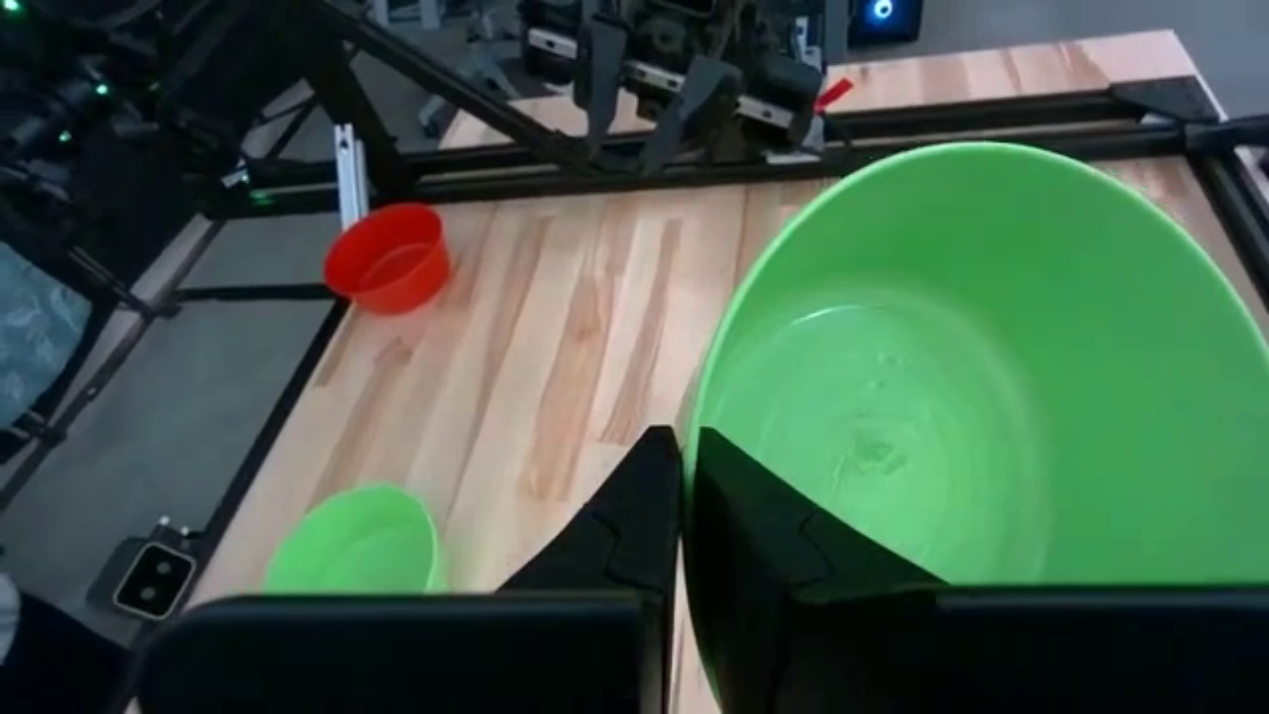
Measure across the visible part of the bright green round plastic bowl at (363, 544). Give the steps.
Physical size: about 9.7 cm
Edge pixels: (286, 539), (437, 539)
Size in pixels = 437 - 286 = 151 px
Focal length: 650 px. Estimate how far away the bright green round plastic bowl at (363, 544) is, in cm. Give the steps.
Distance from the camera = focal length * physical size / size in pixels = 650 * 9.7 / 151 = 41.8 cm
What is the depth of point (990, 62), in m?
0.630
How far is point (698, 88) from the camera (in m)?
0.362
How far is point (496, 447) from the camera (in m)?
0.489
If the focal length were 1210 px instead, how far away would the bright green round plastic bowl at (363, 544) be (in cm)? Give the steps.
Distance from the camera = focal length * physical size / size in pixels = 1210 * 9.7 / 151 = 77.7 cm
